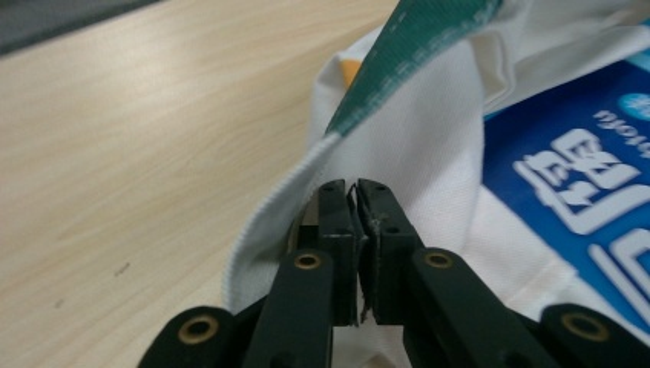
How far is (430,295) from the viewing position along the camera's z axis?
61 millimetres

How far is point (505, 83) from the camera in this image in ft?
0.508

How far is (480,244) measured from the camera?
0.121m

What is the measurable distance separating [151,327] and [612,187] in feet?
0.715

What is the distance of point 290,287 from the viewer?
0.207 feet

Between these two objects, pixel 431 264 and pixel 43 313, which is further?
pixel 43 313

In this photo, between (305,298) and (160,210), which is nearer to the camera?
(305,298)

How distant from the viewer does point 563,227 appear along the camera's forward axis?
0.127 m

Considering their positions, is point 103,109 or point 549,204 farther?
point 103,109

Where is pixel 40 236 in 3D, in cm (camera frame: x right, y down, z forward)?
(-16.3, 3.0, 18.9)

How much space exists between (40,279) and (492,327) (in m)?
0.222

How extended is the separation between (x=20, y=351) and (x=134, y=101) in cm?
15.9

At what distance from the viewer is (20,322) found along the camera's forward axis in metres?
0.168

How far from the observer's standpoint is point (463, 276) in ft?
0.213

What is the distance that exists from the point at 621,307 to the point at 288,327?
0.128 m

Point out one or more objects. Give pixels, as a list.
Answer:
- white rim cloth (322, 164)

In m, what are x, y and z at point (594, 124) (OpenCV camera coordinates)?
(0.114, -0.025, 0.140)

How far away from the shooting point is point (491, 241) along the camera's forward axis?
0.119 metres
